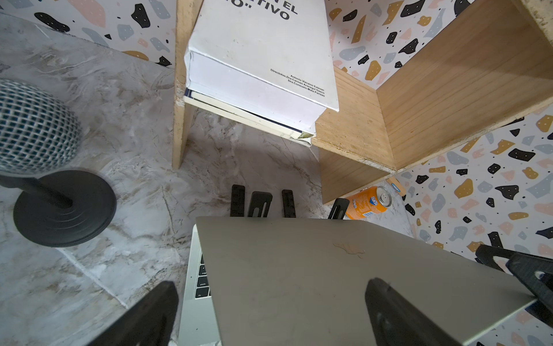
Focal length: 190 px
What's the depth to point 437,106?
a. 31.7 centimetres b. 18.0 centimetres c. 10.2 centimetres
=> a
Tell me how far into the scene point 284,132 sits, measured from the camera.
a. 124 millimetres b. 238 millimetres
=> b
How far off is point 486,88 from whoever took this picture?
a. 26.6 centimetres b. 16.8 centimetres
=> a
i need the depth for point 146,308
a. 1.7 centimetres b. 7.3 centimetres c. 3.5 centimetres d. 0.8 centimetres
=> b
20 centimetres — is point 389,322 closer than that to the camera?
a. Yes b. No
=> a
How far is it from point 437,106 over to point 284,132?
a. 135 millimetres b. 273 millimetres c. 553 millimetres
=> b
